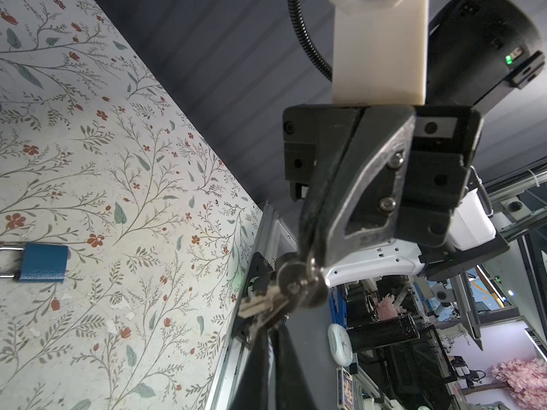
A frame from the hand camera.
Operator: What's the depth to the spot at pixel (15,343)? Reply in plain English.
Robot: In camera coordinates, the spot at pixel (15,343) has a depth of 8.3 in.
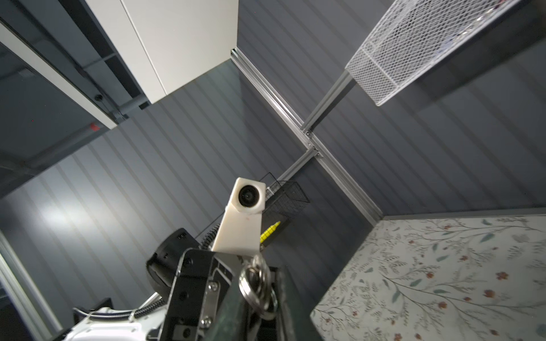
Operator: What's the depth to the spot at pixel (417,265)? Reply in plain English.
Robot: In camera coordinates, the spot at pixel (417,265) has a depth of 18.8 in.
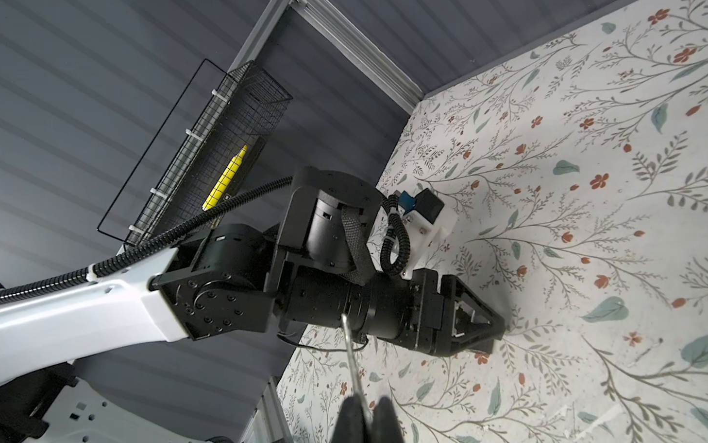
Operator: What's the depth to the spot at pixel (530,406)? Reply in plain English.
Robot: In camera coordinates, the spot at pixel (530,406) has a depth of 10.5 in.
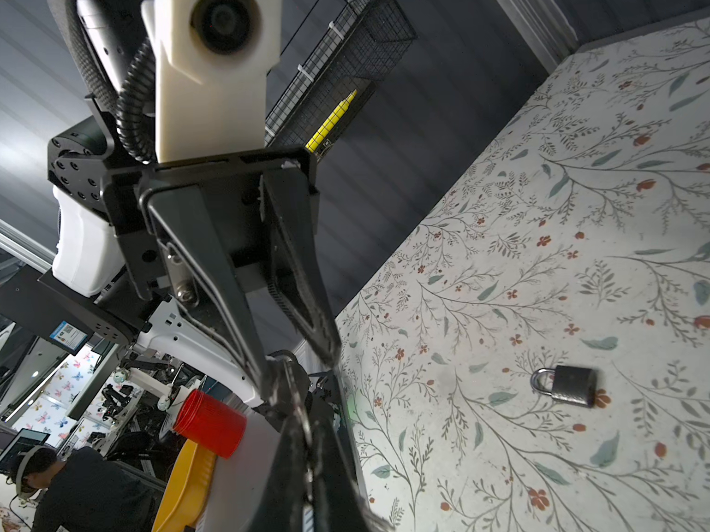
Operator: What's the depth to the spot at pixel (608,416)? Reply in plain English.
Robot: In camera coordinates, the spot at pixel (608,416) has a depth of 11.6 in.
